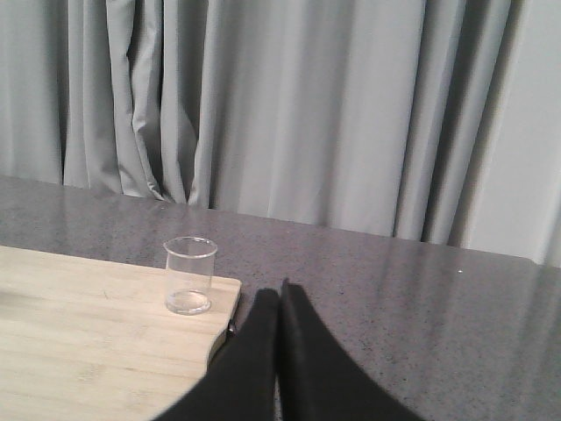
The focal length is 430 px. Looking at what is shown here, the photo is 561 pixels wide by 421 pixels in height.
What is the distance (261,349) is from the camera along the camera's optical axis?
8.3 cm

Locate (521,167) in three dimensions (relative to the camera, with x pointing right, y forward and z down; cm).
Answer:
(39.9, 72.4, -5.6)

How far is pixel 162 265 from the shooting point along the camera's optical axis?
547mm

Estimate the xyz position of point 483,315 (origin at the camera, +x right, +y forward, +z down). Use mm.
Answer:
(244, 528, 139)

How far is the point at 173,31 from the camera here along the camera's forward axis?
0.722 meters

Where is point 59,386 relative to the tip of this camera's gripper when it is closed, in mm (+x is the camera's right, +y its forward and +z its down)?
(-154, 179, 95)

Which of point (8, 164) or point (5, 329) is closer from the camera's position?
point (5, 329)

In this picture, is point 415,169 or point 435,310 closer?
point 435,310

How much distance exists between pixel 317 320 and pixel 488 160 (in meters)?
0.728

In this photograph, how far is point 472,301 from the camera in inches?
22.22

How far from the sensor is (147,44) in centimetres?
73.3

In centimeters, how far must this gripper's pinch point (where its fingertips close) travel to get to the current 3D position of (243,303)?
37.3

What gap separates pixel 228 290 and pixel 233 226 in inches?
10.65

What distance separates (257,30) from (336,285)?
46.7 centimetres

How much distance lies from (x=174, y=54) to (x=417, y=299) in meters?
0.546

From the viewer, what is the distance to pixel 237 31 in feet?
2.458

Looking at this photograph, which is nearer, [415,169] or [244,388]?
[244,388]

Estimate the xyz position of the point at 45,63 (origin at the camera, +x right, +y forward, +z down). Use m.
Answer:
(-0.431, 0.783, -0.249)

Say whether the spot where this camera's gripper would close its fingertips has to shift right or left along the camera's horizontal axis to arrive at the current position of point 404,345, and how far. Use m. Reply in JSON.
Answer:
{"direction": "right", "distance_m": 0.122}

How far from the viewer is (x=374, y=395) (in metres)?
0.069

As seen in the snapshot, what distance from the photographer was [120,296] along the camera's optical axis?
1.387 ft

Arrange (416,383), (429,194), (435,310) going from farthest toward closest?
(429,194)
(435,310)
(416,383)

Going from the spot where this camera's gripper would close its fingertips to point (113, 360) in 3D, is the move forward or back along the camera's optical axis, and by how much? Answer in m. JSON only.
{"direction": "forward", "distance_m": 0.212}

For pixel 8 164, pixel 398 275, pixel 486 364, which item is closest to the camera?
pixel 486 364

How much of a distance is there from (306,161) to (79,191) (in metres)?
0.426

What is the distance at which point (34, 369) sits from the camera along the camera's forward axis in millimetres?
308

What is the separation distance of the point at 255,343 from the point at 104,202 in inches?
29.51
